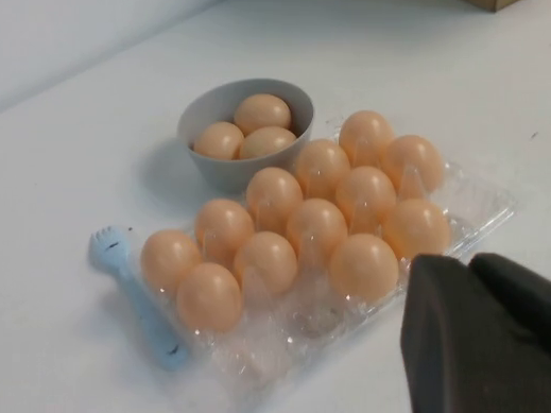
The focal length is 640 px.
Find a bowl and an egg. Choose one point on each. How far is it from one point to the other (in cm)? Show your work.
Bowl: pixel (230, 176), depth ≈ 54.0 cm
Egg: pixel (261, 110), depth ≈ 57.0 cm
Offset across the image ≈ 6.4 cm
Depth offset = 57.0 − 54.0 = 3.0 cm
Total distance = √(offset across the image² + depth offset²) = √(6.4² + 3.0²) = 7.1 cm
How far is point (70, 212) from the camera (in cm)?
59.7
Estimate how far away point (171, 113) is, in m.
0.687
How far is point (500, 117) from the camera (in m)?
0.565
